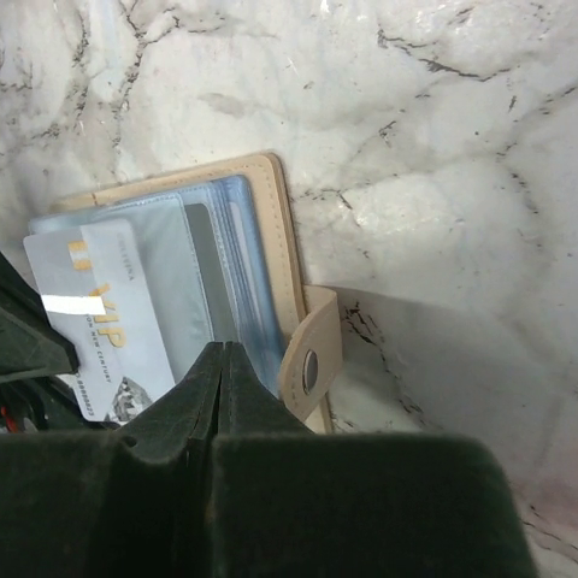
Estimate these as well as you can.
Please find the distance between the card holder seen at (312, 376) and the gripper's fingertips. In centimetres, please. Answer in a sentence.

From the fingertips, the distance to the card holder seen at (312, 376) comes to 3.1 centimetres.

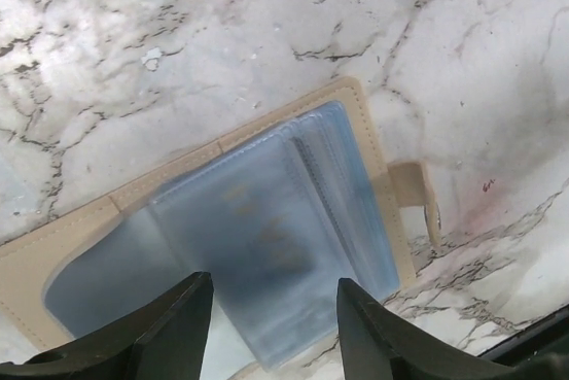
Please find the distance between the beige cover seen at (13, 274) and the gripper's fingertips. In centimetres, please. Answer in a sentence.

From the fingertips, the distance to the beige cover seen at (13, 274) comes to 9.5 centimetres.

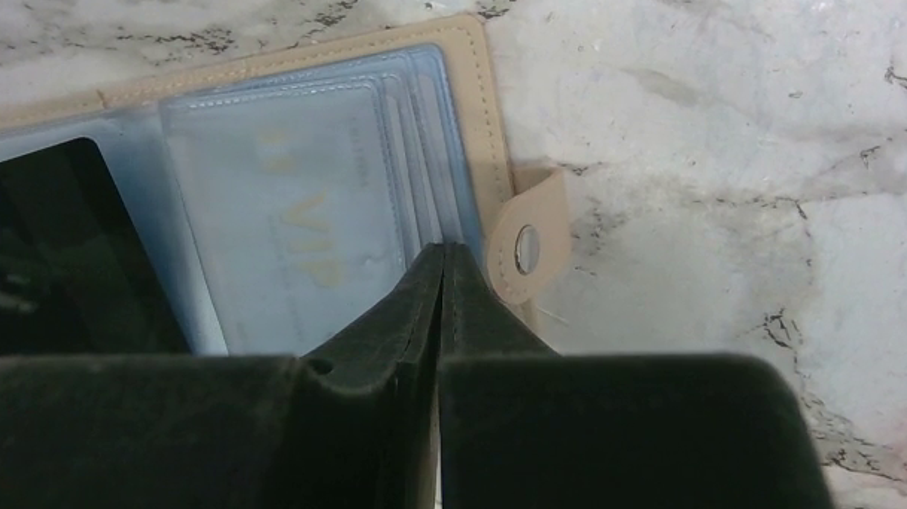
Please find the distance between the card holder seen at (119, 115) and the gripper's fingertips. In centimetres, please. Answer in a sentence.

From the fingertips, the distance to the card holder seen at (119, 115) comes to 9.6 centimetres.

